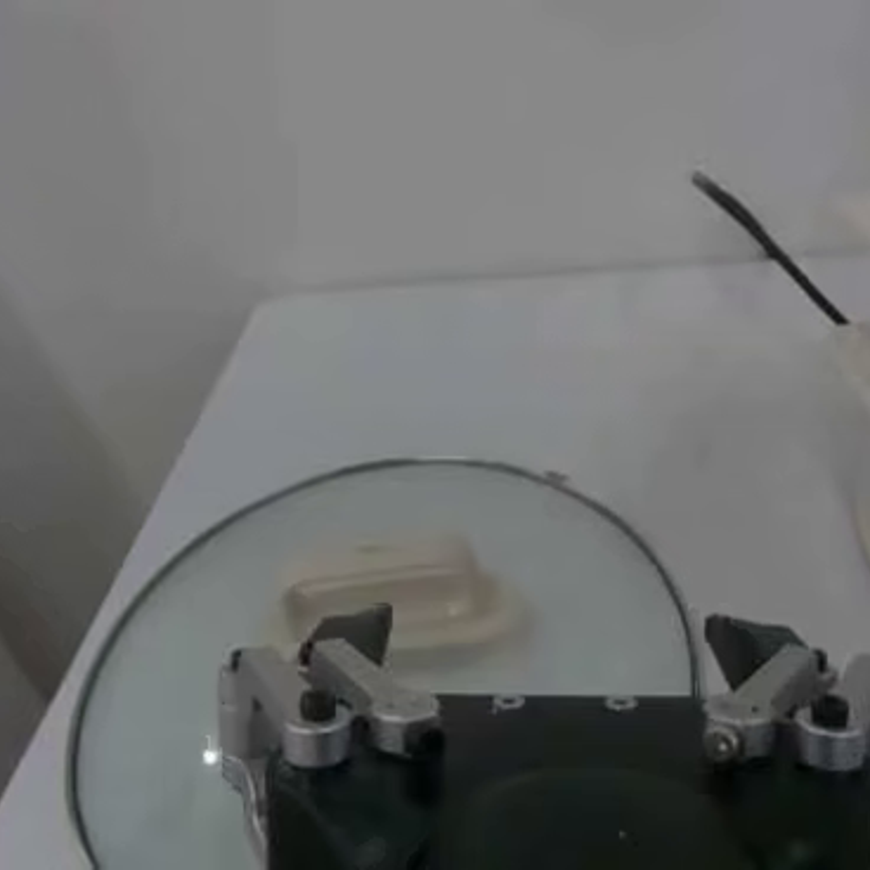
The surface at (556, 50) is 17.7 cm above the table.
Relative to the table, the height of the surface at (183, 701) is 0.0 cm.
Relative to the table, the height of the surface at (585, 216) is 5.0 cm.
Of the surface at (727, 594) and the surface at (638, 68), the surface at (727, 594) is lower.
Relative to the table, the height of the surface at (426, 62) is 17.3 cm.
